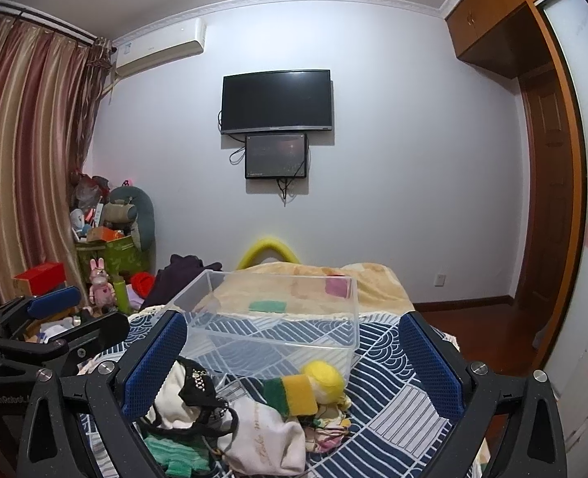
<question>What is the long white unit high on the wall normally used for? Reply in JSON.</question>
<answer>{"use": "cooling or heating the room"}</answer>
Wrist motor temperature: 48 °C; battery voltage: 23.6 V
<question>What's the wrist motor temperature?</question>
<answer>The wrist motor temperature is 48 °C.</answer>
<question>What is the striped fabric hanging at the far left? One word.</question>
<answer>Curtain</answer>
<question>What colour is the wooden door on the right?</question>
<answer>Dark reddish brown</answer>
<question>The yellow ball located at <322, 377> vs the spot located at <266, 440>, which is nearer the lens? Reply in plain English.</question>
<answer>The spot located at <266, 440>, it seems.</answer>
